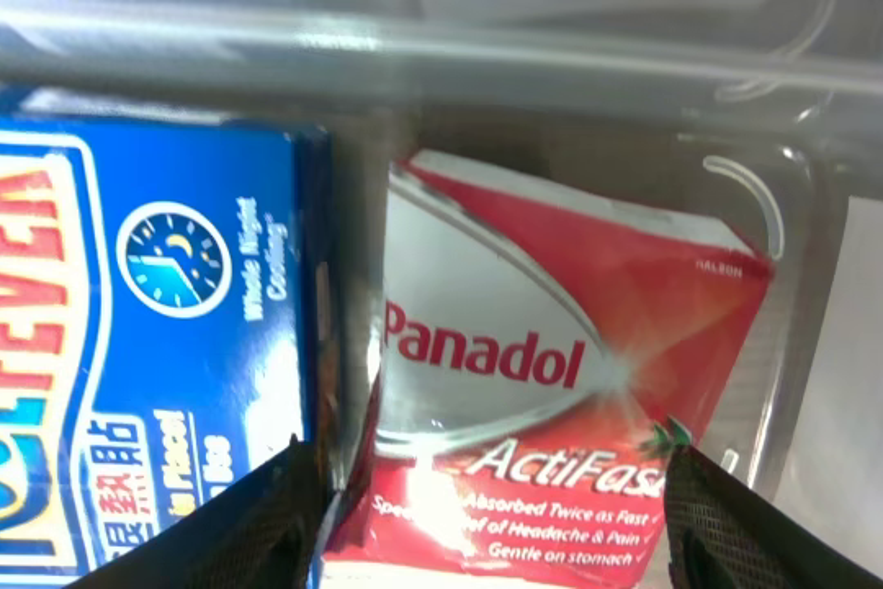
Does the hand's line of travel pass the blue box @ (146, 342) at a distance of 0.03 m or less? Write 1 for yes and 0 for no. -> 0
Find the distance between the blue box @ (146, 342) and the camera. Give it in metres. -> I'd estimate 0.098 m.
